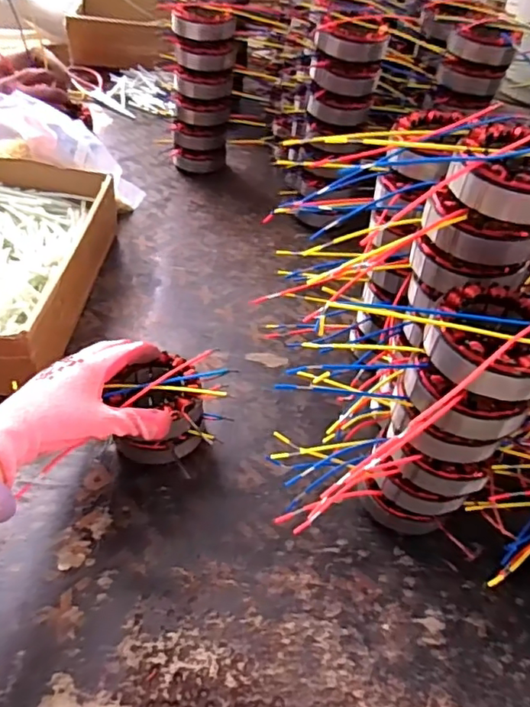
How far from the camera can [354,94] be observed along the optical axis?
0.696 metres

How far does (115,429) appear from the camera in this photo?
0.438 m

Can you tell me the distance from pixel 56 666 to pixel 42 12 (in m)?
1.403

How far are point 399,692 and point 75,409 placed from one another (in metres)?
0.317

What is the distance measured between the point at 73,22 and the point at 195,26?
47.4 centimetres

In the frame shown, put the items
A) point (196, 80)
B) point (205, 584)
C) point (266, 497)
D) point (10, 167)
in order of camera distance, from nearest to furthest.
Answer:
point (205, 584), point (266, 497), point (10, 167), point (196, 80)

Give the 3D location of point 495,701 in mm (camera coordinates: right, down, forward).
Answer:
(170, 256, 406)

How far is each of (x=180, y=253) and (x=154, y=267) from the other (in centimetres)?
4.5

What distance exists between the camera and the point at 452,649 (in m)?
0.429

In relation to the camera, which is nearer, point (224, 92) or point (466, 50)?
point (466, 50)

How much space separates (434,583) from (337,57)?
1.911 feet

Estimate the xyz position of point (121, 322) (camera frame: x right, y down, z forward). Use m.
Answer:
(-0.167, -0.036, 0.652)

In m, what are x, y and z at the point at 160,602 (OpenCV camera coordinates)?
(-0.082, 0.197, 0.439)

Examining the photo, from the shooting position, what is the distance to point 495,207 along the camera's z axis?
1.207 feet

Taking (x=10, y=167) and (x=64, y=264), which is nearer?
(x=64, y=264)

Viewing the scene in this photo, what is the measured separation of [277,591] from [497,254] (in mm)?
311

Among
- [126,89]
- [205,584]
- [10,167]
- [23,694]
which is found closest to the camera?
[23,694]

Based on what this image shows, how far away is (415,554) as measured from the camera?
48.2 centimetres

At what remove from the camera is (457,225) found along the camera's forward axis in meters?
0.386

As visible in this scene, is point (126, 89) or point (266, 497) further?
point (126, 89)

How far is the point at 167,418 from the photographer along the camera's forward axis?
1.504 feet

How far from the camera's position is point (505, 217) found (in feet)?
1.201

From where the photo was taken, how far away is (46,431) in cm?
40.0
